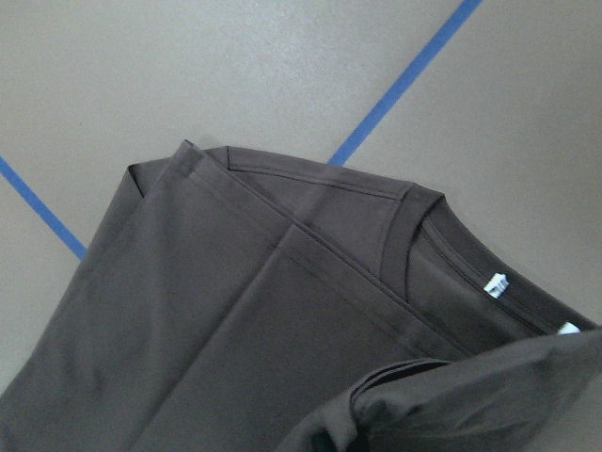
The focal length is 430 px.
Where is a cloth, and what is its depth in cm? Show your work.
Position in the image: (261, 301)
Opposite edges: (64, 296), (551, 296)
Span in pixels = 551 - 64 = 487 px
Physical span ≈ 34.6 cm
Depth = focal length × physical span / span in pixels = 430 × 34.6 / 487 = 30.6 cm
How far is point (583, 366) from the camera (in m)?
0.249
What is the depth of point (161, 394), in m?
0.315
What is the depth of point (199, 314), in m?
0.314
